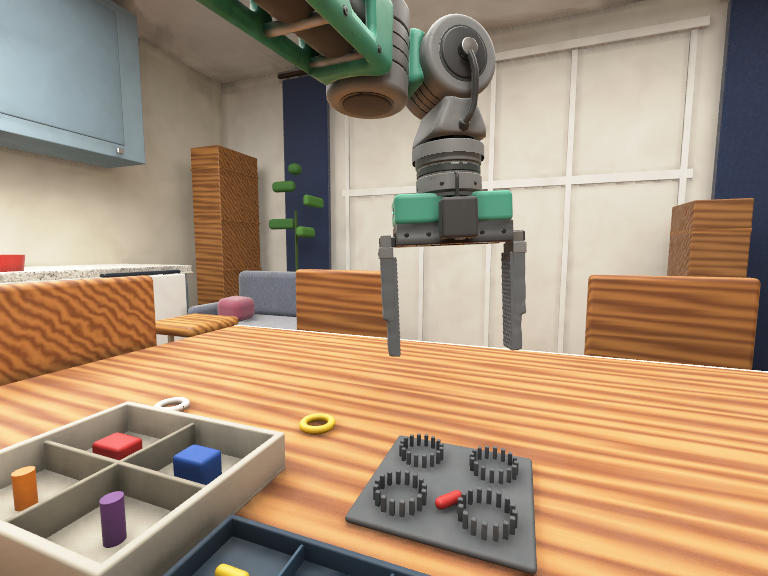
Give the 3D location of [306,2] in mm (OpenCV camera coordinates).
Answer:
(-46, -170, 221)

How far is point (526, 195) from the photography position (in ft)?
10.64

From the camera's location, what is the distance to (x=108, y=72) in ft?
8.88

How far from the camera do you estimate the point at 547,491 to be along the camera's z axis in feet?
1.39

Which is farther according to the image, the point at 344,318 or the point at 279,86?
the point at 279,86

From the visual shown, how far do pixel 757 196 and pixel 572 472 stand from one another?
3.32 meters

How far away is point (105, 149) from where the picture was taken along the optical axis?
8.915ft

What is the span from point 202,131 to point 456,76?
4.50m

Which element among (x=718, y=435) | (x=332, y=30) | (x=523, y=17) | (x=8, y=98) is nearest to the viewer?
(x=332, y=30)

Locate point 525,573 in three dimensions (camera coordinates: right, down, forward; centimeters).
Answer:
(12.0, 24.3, 31.6)

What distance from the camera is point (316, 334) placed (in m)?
1.22

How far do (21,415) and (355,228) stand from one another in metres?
3.34

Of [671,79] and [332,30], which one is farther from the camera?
[671,79]

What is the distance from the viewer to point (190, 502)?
0.33 m

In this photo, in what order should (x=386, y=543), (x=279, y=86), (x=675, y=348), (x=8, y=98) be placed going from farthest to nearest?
(x=279, y=86) → (x=8, y=98) → (x=675, y=348) → (x=386, y=543)

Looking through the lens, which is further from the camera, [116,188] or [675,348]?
[116,188]

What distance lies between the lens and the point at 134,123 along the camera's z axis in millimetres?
2911

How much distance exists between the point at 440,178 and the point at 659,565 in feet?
1.28

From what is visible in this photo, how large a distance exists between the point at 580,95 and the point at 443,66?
11.213 feet

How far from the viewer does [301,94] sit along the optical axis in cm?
375.5

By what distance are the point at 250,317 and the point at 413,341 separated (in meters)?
2.15

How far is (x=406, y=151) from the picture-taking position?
3.58 m

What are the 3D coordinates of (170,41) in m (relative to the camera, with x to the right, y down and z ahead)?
(-1.955, -2.257, 3.397)
